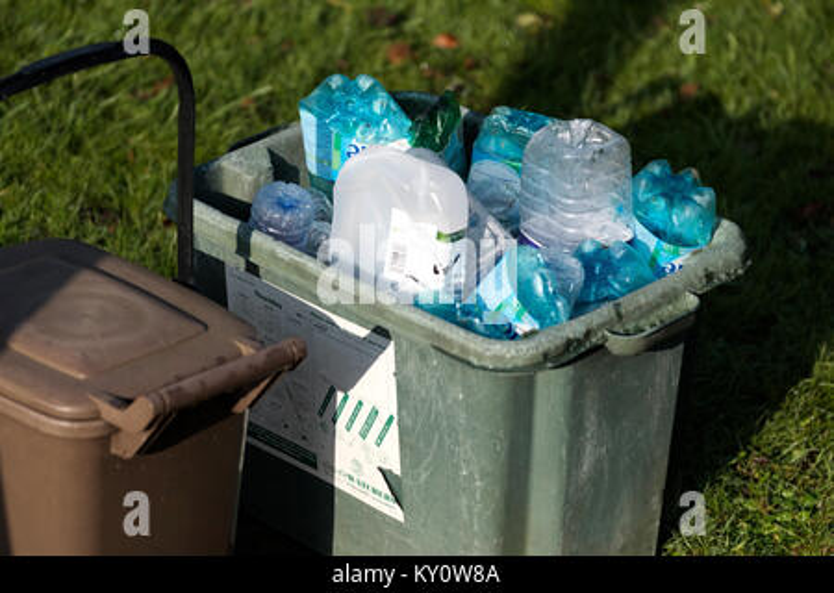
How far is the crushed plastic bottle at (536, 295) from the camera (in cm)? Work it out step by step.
Endpoints: (476, 289), (581, 289)
Real span ~ 20.4 cm
Span in the image = 581 - 476 = 105 px
Focal length ~ 1390 px
Distance = focal length * real span / span in the image = 1390 * 20.4 / 105 = 270.1 cm
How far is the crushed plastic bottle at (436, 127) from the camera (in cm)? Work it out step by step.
Endpoints: (452, 90), (457, 172)
Real span ~ 18.6 cm
Span in the image = sqrt((457 - 452)**2 + (172 - 90)**2) = 82 px
Distance = focal length * real span / span in the image = 1390 * 18.6 / 82 = 315.3 cm
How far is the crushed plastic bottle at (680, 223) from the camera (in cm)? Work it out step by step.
Endpoints: (664, 159), (664, 272)
Real span ~ 23.7 cm
Span in the image = 272 - 159 = 113 px
Distance = focal length * real span / span in the image = 1390 * 23.7 / 113 = 291.5 cm
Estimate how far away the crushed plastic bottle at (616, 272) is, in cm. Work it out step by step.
Endpoints: (584, 276), (658, 276)
Real span ~ 15.1 cm
Span in the image = 658 - 584 = 74 px
Distance = focal length * real span / span in the image = 1390 * 15.1 / 74 = 283.6 cm
